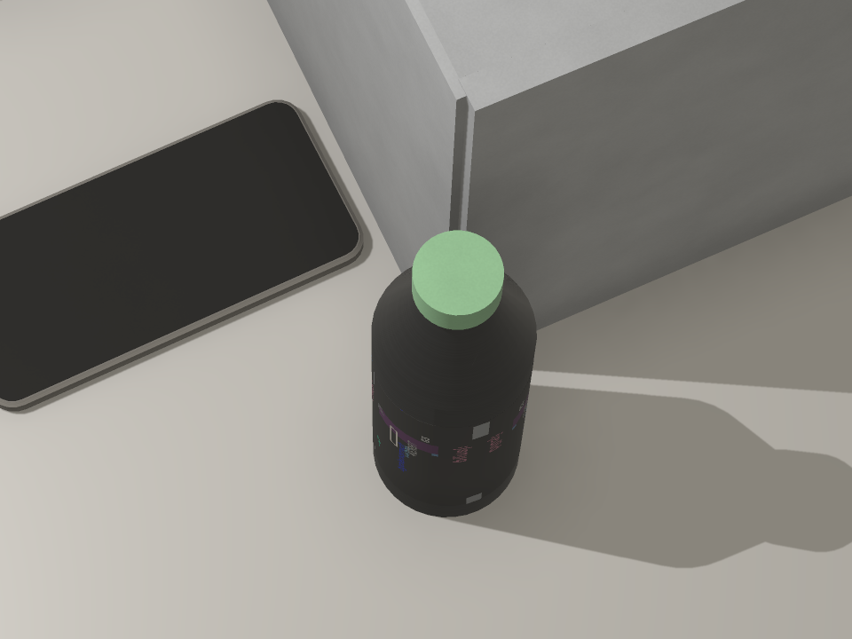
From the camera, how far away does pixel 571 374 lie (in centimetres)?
101.1

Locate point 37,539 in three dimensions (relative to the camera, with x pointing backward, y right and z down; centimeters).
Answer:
(-98.3, -14.9, 8.4)

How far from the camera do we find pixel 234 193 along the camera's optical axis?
3.373 ft

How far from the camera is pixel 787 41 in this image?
862 mm

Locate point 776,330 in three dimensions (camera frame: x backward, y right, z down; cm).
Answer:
(-101.9, 13.9, 0.4)

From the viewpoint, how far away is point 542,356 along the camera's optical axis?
1.013m

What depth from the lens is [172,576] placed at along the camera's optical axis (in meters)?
0.978

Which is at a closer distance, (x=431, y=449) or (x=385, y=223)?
(x=431, y=449)

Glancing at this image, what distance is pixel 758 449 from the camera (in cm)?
100.0

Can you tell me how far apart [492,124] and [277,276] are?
0.220 meters

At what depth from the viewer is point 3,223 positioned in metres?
1.022

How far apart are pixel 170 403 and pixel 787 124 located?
10.39 inches

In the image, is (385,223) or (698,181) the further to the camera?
(385,223)

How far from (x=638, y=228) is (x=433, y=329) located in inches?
5.65

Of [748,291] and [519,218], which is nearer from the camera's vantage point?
[519,218]

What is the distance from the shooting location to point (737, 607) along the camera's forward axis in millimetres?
977
